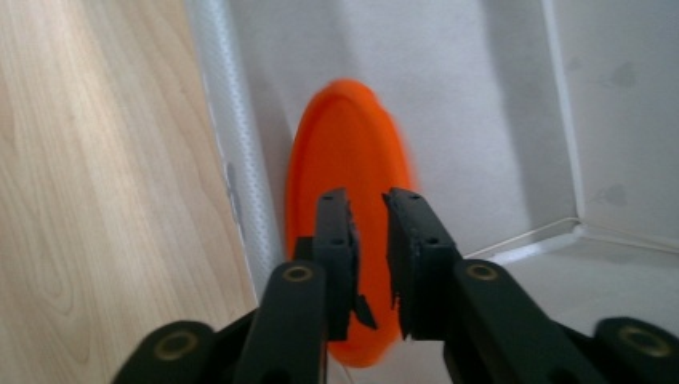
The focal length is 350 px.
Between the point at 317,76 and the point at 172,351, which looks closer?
the point at 172,351

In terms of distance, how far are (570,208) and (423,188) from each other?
14.2 centimetres

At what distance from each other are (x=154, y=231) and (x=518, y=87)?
31.3 centimetres

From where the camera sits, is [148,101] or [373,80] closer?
[148,101]

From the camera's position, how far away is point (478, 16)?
288 mm

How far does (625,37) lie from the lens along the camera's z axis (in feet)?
0.827

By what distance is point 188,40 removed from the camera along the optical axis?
246mm

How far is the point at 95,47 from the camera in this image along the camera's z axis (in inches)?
9.26

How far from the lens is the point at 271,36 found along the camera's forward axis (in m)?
0.258

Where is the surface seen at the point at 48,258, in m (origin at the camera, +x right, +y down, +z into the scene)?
(-0.198, 0.045, 0.235)

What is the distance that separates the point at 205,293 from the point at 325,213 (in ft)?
0.645

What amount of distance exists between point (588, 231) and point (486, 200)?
101 millimetres

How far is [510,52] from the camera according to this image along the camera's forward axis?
295mm

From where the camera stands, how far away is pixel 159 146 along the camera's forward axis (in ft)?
0.804

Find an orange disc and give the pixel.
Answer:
(345, 172)

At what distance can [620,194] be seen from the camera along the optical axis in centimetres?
27.8

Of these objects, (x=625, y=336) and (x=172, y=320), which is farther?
(x=172, y=320)

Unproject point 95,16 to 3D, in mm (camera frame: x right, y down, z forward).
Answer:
(-165, -119, 234)
